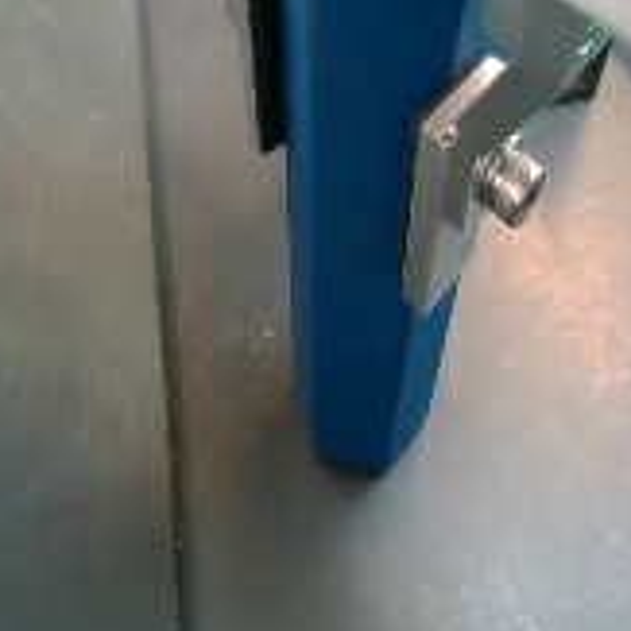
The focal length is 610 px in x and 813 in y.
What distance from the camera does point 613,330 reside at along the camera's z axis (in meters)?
0.239

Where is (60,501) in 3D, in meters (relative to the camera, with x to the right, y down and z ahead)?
(-0.071, 0.039, 0.168)

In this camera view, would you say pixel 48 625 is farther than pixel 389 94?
Yes

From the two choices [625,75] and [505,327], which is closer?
[505,327]

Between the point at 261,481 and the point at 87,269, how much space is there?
0.083 m

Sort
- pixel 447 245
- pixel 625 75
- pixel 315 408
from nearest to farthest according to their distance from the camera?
pixel 447 245
pixel 315 408
pixel 625 75

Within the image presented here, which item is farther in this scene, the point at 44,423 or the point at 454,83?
the point at 44,423

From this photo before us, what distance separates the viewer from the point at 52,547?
0.161m

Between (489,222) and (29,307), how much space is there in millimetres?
186

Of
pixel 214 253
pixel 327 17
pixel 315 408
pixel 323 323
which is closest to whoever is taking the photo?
pixel 327 17

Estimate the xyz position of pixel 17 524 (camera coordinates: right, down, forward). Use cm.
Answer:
(-7.7, 4.1, 15.7)

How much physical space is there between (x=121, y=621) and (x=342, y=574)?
0.069m

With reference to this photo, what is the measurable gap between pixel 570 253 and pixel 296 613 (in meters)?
0.162

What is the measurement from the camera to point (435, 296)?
0.484ft

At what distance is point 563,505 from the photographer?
0.206 meters

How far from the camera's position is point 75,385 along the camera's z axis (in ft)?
0.621

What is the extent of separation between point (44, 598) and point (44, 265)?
0.275 feet

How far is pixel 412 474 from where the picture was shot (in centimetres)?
21.2

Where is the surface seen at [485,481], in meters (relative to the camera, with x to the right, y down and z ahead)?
(0.060, 0.044, 0.210)

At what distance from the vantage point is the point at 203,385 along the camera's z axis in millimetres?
229

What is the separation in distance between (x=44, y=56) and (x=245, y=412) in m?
0.140

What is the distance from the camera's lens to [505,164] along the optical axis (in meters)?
0.120

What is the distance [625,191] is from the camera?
0.275 m
